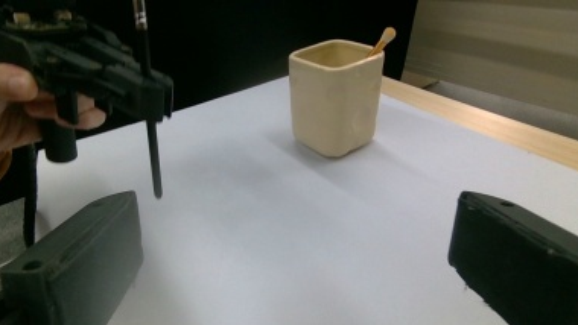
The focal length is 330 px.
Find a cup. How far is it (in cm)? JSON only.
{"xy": [333, 73], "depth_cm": 32.0}
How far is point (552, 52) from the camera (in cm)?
115.0
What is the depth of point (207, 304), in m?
0.254
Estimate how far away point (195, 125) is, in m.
0.498
